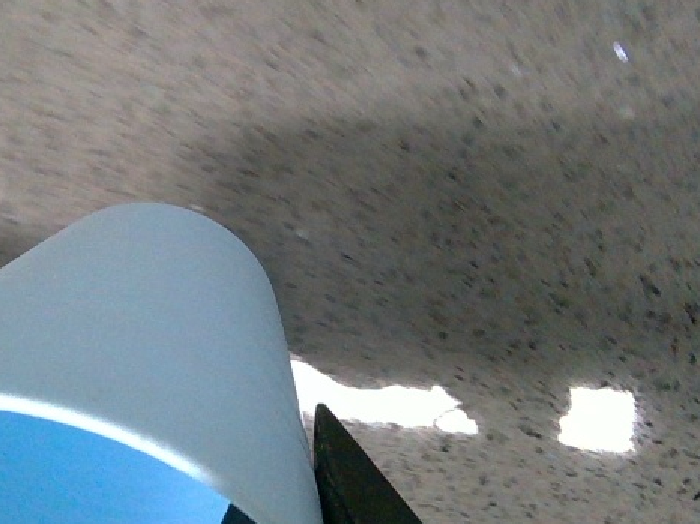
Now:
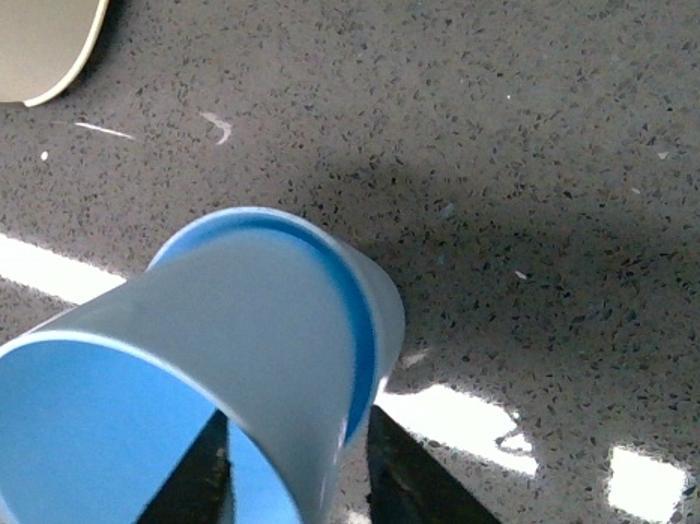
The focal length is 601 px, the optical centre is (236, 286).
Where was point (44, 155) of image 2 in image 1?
out of view
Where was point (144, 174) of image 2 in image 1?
out of view
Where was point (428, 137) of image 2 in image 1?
[22, 188]
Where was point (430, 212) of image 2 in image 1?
hidden
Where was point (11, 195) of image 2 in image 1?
out of view
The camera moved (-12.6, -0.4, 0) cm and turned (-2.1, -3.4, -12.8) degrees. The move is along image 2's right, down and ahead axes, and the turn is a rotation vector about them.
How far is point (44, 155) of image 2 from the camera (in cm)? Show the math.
In image 1: out of view, so can't triangulate
Depth by eye ≈ 30.5 cm
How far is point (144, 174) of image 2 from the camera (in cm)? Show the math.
In image 1: out of view, so can't triangulate
Depth by eye ≈ 27.8 cm
